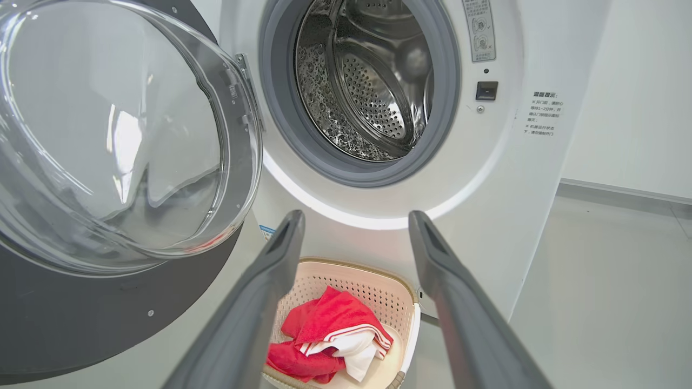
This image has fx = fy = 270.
What distance separates point [532, 239] from the camera in metres? Leave out the unit.
0.332
Measure how far point [315, 274] and point [504, 188] are from each other. Give it in metres. Leave out the unit.
0.373
does point [318, 32] exceed 1 m in distance from the camera
Return a boolean.
False
So how far away from us is point [384, 185] in this picture in metres? Leave out the unit.
0.424
Estimate the camera's range to point [620, 283]. Give it in metres. Leave out the unit.
0.556
Let me know the depth of point [315, 274]. Give it in metres. Leave out the unit.
0.535
In three-dimensional space, how far apart are point [318, 32] and point [532, 239] in metres? Leave out the unit.
0.589
